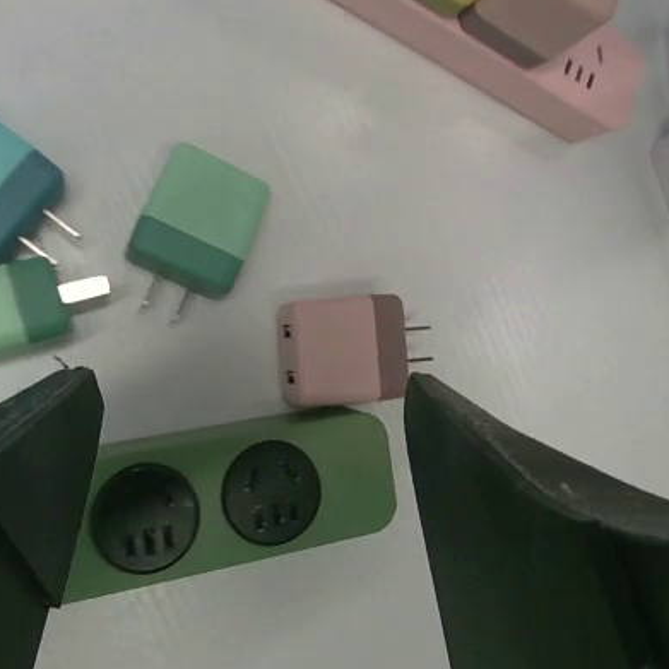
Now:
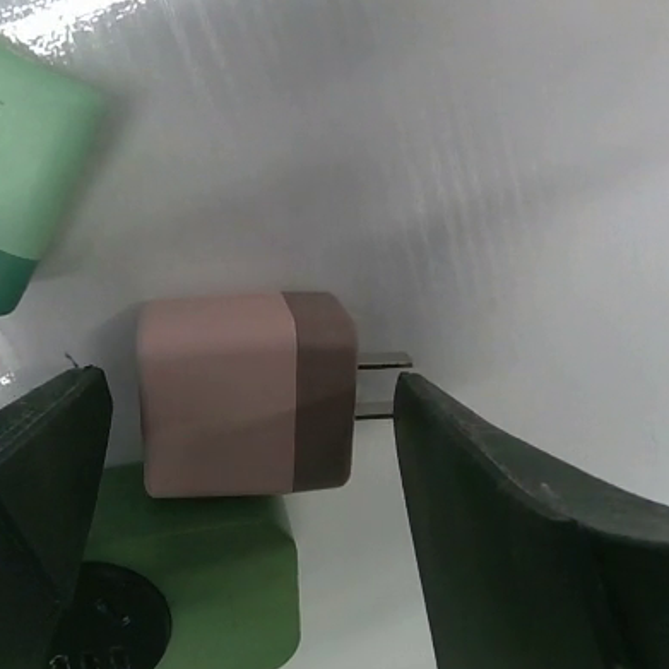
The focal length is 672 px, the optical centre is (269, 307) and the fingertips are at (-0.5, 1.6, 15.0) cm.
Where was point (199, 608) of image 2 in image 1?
[335, 473]
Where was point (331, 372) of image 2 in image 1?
[394, 330]
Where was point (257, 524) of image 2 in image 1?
[362, 416]
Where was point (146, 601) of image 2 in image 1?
[307, 464]
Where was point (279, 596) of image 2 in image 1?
[380, 461]
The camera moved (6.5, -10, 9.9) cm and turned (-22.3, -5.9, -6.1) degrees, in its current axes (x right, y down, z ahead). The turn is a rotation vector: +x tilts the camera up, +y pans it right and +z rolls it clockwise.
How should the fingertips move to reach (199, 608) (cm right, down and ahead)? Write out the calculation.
Same point in image 1: (335, 473)
Lens distortion: small
Without the rotation = (335, 473) rotated by (22.3, 5.9, 6.1) degrees = (400, 218)
Parallax in y = 218 - 608 = -390 px
Pixels from centre = 218 - 307 = -89 px
Depth = (focal length × move down - pixels from centre × move ahead) / parallax = (672 × (-10) - (-89) × 9.9) / (-390) = (-6720 - (-881.1)) / (-390) = -5838.9 / (-390) = 15.0 cm
Right of the camera = (x - centre x) × depth / focal length = (199 - 269) × 15.0 / 672 = -1.6 cm
Down from the camera = (y - centre y) × depth / focal length = (608 - 307) × 15.0 / 672 = 6.7 cm
From the fingertips = (right, down, depth) - fingertips = (-1.6, 6.7, 15.0) - (-0.5, 1.6, 15.0) = (-1.1, 5.1, 0.0) cm
Between the fingers? no
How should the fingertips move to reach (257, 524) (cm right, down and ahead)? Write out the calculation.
Same point in image 1: (362, 416)
Lens distortion: small
Without the rotation = (362, 416) rotated by (22.3, 5.9, 6.1) degrees = (438, 164)
Parallax in y = 164 - 524 = -360 px
Pixels from centre = 164 - 307 = -143 px
Depth = (focal length × move down - pixels from centre × move ahead) / parallax = (672 × (-10) - (-143) × 9.9) / (-360) = (-6720 - (-1415.7)) / (-360) = -5304.3 / (-360) = 14.7 cm
Right of the camera = (x - centre x) × depth / focal length = (257 - 269) × 14.7 / 672 = -0.3 cm
Down from the camera = (y - centre y) × depth / focal length = (524 - 307) × 14.7 / 672 = 4.7 cm
From the fingertips = (right, down, depth) - fingertips = (-0.3, 4.7, 14.7) - (-0.5, 1.6, 15.0) = (0.2, 3.1, -0.3) cm
Between the fingers? maybe
